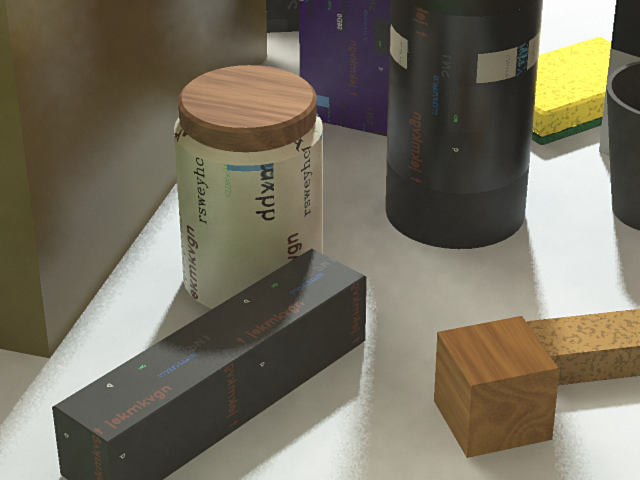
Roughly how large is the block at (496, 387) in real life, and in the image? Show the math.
Real size ≈ 6.5 cm
Edges: (485, 323), (508, 448)
Size in pixels = sqrt((508 - 485)^2 + (448 - 323)^2) = 127 px
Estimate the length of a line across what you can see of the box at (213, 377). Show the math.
Real size ≈ 19.2 cm
Edges: (60, 472), (365, 285)
Size in pixels = sqrt((365 - 60)^2 + (472 - 285)^2) = 358 px
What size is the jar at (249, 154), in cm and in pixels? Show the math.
Real size ≈ 12.1 cm
Edges: (244, 65), (257, 280)
Size in pixels = sqrt((257 - 244)^2 + (280 - 65)^2) = 215 px
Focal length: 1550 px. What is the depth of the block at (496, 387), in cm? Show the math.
Depth = focal length * real size / size in pixels = 1550 * 6.5 / 127 = 79.3 cm
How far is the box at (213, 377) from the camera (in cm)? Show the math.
Depth = focal length * real size / size in pixels = 1550 * 19.2 / 358 = 83.1 cm
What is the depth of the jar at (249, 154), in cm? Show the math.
Depth = focal length * real size / size in pixels = 1550 * 12.1 / 215 = 87.2 cm
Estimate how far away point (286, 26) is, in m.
1.19
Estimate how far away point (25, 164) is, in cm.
78.2
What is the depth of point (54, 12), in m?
0.79
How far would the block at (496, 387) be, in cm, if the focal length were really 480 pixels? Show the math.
Depth = focal length * real size / size in pixels = 480 * 6.5 / 127 = 24.6 cm
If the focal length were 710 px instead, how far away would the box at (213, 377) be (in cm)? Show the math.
Depth = focal length * real size / size in pixels = 710 * 19.2 / 358 = 38.1 cm
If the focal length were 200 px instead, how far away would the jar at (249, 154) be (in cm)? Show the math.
Depth = focal length * real size / size in pixels = 200 * 12.1 / 215 = 11.3 cm
